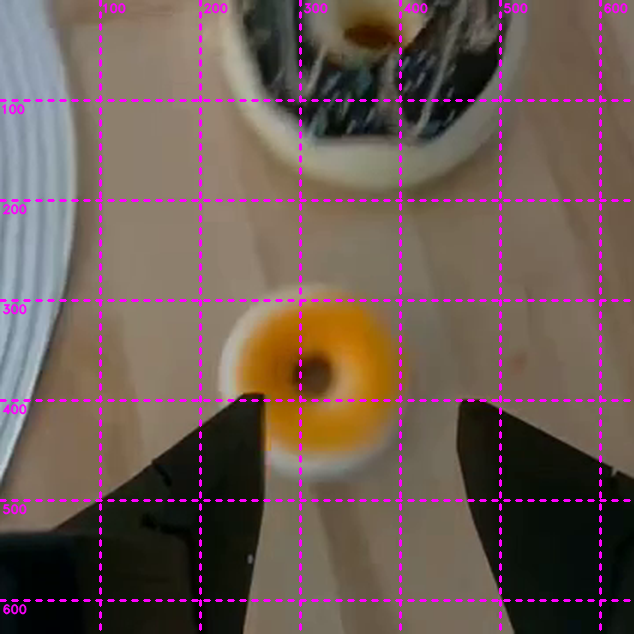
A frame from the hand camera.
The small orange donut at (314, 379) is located 0.042 m from the end effector's fingertips.
